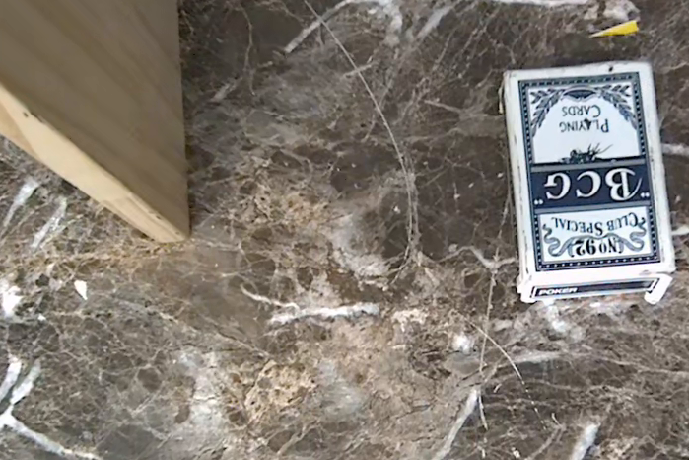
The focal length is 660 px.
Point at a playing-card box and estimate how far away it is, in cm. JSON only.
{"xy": [585, 118], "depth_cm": 29.0}
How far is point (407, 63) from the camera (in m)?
0.311
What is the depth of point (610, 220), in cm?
28.4
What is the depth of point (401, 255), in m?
0.299
